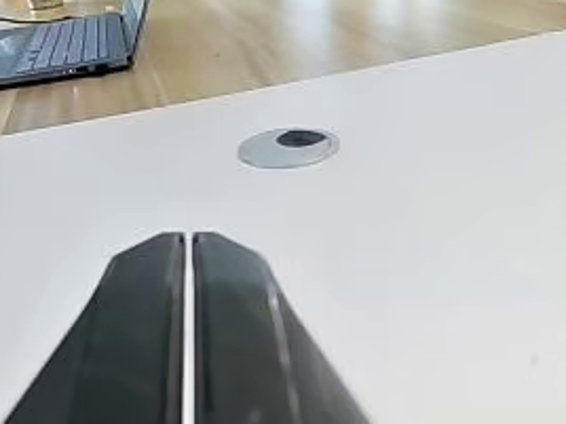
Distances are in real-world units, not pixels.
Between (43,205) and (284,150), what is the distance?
5.45 inches

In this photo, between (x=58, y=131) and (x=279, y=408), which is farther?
(x=58, y=131)

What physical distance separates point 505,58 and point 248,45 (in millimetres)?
243

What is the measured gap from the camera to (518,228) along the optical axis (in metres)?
0.29

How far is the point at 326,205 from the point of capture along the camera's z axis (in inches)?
12.34

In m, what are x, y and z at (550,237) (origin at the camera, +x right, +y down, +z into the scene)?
(0.106, 0.010, 0.284)

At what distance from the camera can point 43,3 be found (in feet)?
3.24

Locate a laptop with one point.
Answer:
[51,32]

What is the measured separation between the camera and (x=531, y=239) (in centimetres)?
28.3

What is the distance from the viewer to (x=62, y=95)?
53.9 centimetres

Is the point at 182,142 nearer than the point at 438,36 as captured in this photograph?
Yes

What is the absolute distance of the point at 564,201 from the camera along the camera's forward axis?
308 millimetres

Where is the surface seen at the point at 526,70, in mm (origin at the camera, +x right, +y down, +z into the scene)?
(158, -95, 457)

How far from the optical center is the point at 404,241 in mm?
285

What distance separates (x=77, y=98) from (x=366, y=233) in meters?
0.34

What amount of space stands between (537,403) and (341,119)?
9.08 inches

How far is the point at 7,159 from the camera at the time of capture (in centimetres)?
38.7
